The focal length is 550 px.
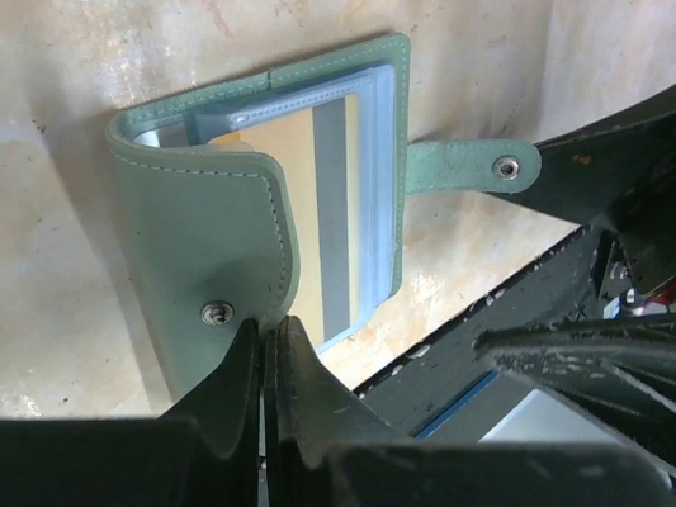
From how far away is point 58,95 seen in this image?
0.388ft

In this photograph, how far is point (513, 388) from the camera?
38.2 cm

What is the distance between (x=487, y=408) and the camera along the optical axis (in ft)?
1.20

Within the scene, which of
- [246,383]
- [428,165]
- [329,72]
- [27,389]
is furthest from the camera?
[428,165]

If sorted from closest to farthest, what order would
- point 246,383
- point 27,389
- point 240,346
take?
1. point 246,383
2. point 240,346
3. point 27,389

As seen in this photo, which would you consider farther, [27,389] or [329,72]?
[329,72]

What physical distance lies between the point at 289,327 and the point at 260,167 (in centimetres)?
4.2

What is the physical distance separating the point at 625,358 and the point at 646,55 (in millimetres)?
233

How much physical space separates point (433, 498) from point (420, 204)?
209mm

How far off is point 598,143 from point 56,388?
8.55 inches

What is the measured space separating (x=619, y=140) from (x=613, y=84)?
0.368 ft

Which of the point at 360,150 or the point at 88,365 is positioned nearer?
the point at 88,365

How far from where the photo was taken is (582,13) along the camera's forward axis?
0.27 meters

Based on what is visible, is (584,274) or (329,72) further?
(584,274)

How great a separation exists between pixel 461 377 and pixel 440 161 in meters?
0.15

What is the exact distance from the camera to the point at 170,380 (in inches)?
6.44

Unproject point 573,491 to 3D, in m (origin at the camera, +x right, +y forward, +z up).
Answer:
(0.013, 0.033, -0.014)

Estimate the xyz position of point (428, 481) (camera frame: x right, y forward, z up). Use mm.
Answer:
(5, 32, -13)

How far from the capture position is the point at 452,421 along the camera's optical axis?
33.3 cm

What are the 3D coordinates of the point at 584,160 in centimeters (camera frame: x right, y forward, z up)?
(10.0, 23.7, 3.8)

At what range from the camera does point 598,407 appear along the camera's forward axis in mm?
198

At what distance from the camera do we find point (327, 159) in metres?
0.17

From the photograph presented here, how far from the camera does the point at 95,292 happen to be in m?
0.14
